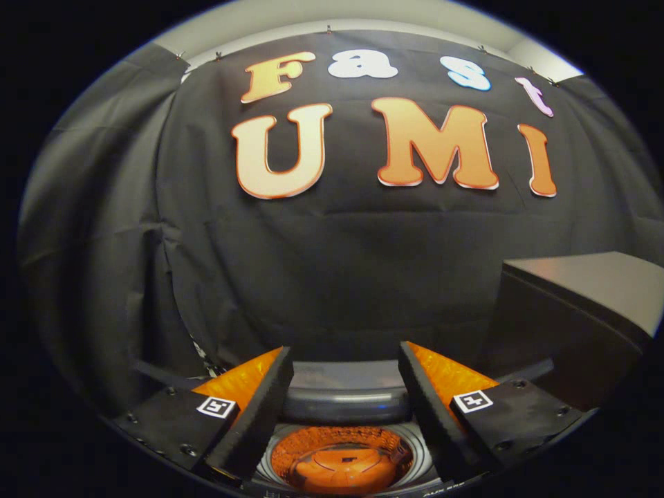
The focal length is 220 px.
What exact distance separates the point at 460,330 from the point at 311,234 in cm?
59.3

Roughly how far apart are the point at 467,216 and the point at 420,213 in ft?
0.477

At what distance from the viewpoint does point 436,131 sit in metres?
0.502

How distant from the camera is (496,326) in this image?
23.5cm

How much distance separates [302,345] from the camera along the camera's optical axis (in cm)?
69.6

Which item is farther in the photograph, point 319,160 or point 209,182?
point 209,182

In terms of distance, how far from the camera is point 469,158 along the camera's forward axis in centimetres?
50.2

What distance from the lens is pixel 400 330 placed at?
0.630 m

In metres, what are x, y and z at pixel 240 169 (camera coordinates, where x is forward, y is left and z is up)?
(0.620, 0.292, 0.286)

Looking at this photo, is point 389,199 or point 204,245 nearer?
point 389,199

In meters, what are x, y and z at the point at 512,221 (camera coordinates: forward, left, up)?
(0.515, -0.554, 0.102)

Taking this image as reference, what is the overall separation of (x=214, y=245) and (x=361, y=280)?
502 millimetres

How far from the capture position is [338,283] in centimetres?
63.5

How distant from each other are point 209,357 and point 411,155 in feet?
3.491

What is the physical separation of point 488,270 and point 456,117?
555 millimetres

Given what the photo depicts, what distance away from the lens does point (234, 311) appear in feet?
2.388

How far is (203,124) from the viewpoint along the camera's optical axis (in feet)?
1.976

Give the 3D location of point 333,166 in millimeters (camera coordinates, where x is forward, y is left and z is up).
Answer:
(574, 0, 260)

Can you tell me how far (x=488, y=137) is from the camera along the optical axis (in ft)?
1.564

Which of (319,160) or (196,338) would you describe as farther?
(196,338)

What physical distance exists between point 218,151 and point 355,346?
88.5 cm
